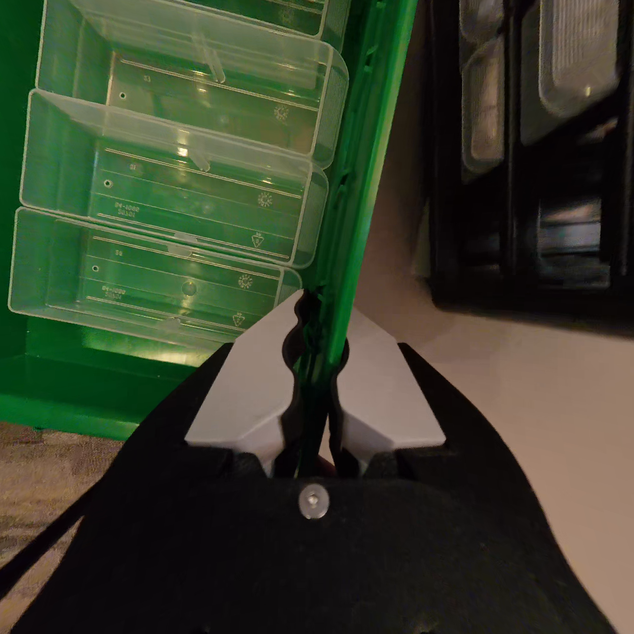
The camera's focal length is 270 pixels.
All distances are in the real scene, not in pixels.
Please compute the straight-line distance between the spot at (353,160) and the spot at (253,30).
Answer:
Somewhere around 100 millimeters.
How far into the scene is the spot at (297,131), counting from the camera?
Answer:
Around 169 millimeters.
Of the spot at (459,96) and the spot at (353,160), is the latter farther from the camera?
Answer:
no
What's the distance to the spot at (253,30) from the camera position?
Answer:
It's about 138 millimeters away.
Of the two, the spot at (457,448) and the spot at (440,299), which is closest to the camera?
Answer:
the spot at (457,448)
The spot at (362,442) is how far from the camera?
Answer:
It's roughly 69 millimeters from the lens.
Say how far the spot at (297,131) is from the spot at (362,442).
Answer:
182 millimeters or so.
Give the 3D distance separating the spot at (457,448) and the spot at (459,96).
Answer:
Around 186 millimeters, point to point.
